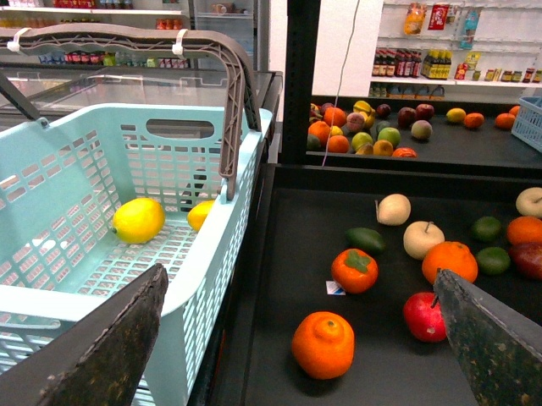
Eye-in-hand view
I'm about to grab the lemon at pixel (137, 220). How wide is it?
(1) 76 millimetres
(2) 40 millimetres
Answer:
1
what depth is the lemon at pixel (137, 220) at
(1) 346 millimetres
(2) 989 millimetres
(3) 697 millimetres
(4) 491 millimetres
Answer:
4
